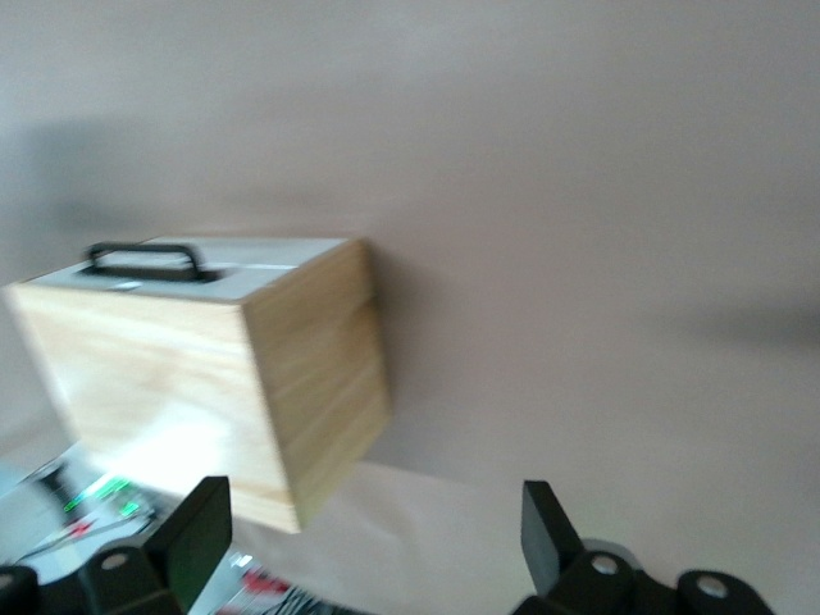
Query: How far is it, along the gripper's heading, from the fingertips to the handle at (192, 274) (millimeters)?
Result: 338mm
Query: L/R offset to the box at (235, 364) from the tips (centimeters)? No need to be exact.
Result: left: 15cm
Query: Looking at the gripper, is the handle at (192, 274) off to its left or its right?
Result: left
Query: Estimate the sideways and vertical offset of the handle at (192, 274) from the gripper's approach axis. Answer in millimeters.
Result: left: 205mm / up: 56mm
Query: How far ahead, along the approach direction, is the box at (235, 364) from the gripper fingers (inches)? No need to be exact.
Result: 11in
